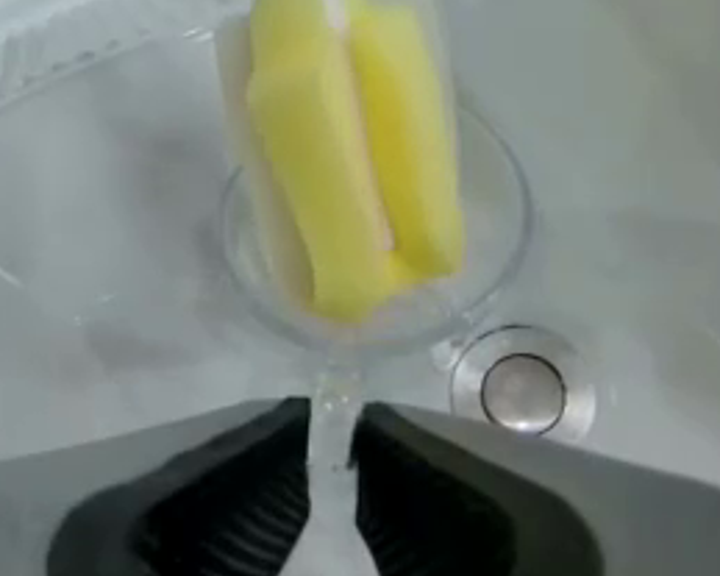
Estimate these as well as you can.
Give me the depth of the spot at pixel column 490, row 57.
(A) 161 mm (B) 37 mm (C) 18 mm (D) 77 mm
A
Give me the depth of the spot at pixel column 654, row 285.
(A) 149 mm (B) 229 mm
A
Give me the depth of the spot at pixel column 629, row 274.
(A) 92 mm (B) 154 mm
B
